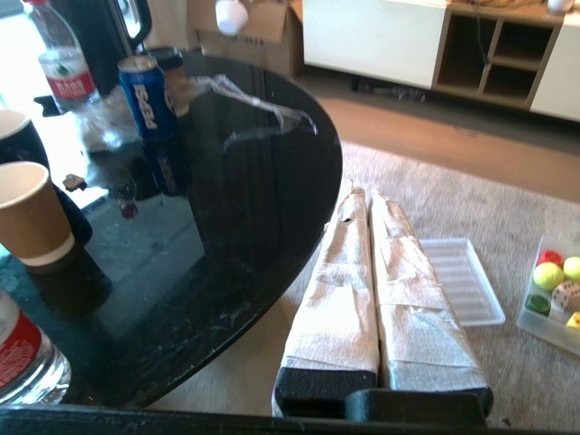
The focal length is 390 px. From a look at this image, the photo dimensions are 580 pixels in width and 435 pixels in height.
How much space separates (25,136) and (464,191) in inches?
45.48

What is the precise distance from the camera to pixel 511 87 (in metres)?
1.467

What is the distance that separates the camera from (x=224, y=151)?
2.169 feet

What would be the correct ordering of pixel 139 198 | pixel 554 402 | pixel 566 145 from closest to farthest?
pixel 139 198
pixel 554 402
pixel 566 145

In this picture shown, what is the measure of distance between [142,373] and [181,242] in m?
0.174

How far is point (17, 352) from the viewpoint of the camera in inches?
12.25

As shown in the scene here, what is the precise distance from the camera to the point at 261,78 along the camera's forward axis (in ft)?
2.814

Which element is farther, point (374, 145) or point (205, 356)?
point (374, 145)

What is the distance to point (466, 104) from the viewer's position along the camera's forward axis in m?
1.699

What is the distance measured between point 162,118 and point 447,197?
0.919m

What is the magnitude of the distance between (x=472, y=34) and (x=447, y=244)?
914 millimetres

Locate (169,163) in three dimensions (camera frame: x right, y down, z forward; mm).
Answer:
(-189, -85, 644)

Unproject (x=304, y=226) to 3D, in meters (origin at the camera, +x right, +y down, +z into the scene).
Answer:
(0.020, 0.012, 0.513)

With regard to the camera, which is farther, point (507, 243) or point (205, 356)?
point (507, 243)

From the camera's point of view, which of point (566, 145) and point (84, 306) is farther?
point (566, 145)

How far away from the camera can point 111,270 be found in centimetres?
47.8

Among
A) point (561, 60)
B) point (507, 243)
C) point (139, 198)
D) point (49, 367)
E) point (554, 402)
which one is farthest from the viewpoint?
point (561, 60)

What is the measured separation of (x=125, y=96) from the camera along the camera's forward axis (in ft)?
2.106

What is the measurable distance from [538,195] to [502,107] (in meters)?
0.636

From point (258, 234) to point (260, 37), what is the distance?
62.53 inches

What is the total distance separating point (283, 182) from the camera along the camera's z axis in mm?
588

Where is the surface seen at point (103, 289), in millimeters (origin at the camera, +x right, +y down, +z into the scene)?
(-207, 80, 458)

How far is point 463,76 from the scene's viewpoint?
1.544m
